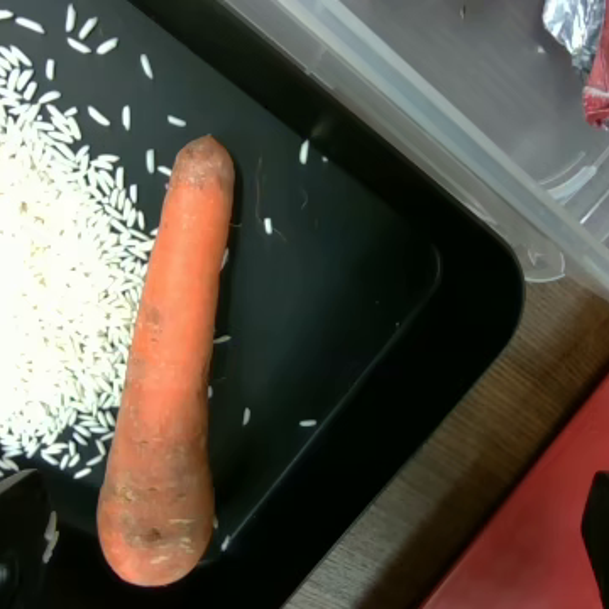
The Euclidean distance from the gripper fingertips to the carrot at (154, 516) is 0.097 m.
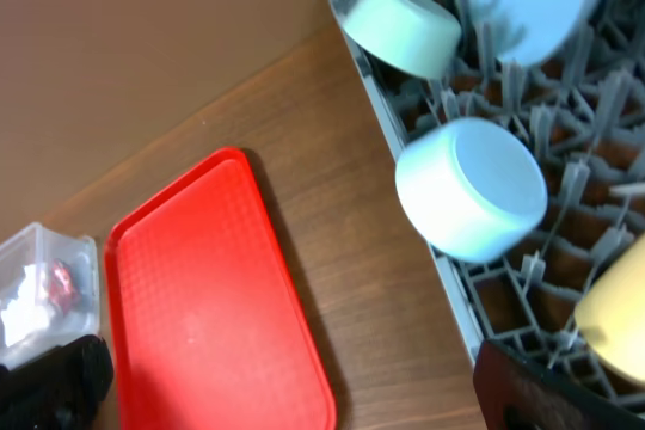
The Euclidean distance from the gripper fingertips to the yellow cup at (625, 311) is 0.252 m.
